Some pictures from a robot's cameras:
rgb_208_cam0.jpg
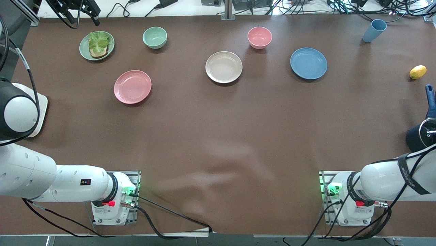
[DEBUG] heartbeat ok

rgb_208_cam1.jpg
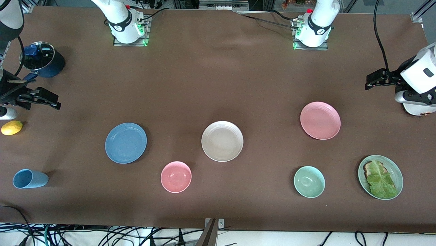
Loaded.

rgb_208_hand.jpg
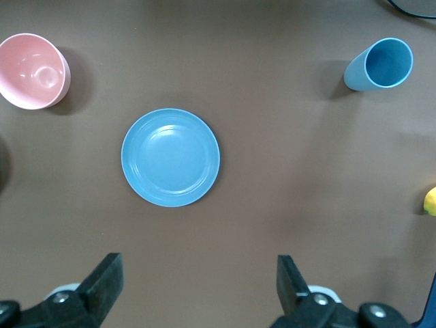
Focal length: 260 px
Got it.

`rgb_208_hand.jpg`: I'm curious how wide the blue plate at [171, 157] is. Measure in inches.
7.9
